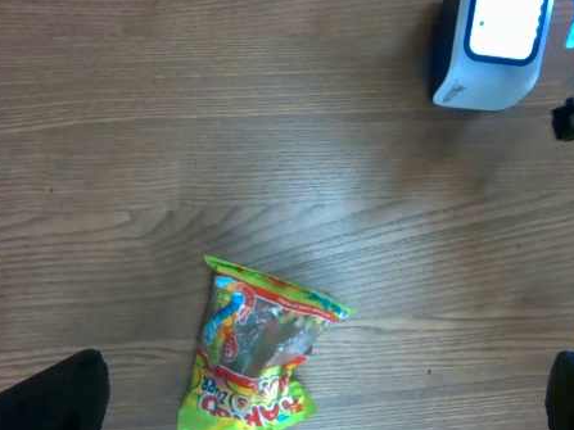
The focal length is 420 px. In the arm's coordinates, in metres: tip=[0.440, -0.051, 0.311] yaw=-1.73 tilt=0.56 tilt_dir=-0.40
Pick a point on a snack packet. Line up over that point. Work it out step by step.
Snack packet: at (270, 316)
Where the gripper would land: (273, 289)
Gap right in the image ≈ -0.002 m
Gap up in the image ≈ -0.023 m
Image right, in the arm's axes = (cos(yaw), sin(yaw)) = (cos(-1.73), sin(-1.73)) = (-0.159, -0.987)
Image up, in the arm's axes = (-sin(yaw), cos(yaw)) = (0.987, -0.159)
Move = gap right × image right + gap up × image up = -0.002 × (-0.159, -0.987) + (-0.023) × (0.987, -0.159) = (-0.022, 0.006) m
Goal = tip + move = (0.440, -0.051) + (-0.022, 0.006) = (0.418, -0.045) m
Length of the move = √((-0.022)² + 0.006²) = 0.023 m
Lined up before moving (within 0.02 m)? 0.023 ≥ 0.02, so no
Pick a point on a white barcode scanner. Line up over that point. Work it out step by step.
White barcode scanner: at (492, 28)
Where the gripper would land: (273, 289)
Gap right in the image ≈ 0.191 m
Gap up in the image ≈ 0.238 m
Image right, in the arm's axes = (cos(yaw), sin(yaw)) = (cos(-1.73), sin(-1.73)) = (-0.159, -0.987)
Image up, in the arm's axes = (-sin(yaw), cos(yaw)) = (0.987, -0.159)
Move = gap right × image right + gap up × image up = 0.191 × (-0.159, -0.987) + 0.238 × (0.987, -0.159) = (0.205, -0.226) m
Goal = tip + move = (0.440, -0.051) + (0.205, -0.226) = (0.645, -0.277) m
Length of the move = √(0.205² + (-0.226)²) = 0.305 m
Lined up before moving (within 0.02 m)? 0.305 ≥ 0.02, so no
